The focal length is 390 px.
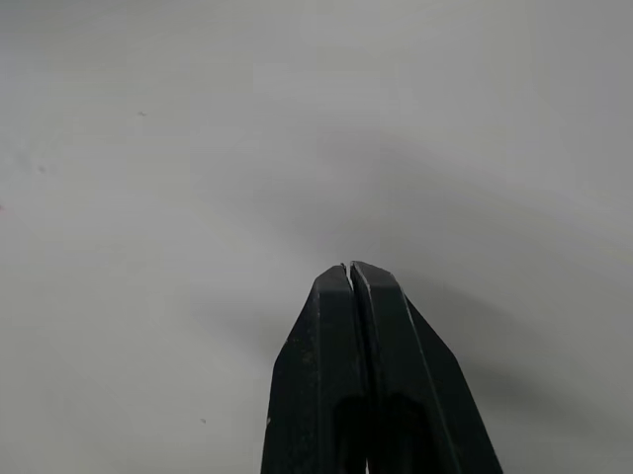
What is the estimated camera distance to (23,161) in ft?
0.507

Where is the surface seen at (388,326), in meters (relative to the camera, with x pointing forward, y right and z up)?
(0.068, 0.013, -0.015)

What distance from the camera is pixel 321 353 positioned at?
0.209ft

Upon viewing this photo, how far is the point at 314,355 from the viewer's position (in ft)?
0.209

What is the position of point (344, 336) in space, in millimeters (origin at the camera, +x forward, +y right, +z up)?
(66, 5, -16)

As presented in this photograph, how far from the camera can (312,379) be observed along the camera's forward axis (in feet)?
0.198

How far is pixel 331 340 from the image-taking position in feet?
0.215

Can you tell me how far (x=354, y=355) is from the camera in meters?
0.063

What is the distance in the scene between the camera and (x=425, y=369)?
0.204 ft

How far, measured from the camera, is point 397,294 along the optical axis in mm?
75

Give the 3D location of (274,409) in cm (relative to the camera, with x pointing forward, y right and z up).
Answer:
(5.8, -0.6, -2.6)

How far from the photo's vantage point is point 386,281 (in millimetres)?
79
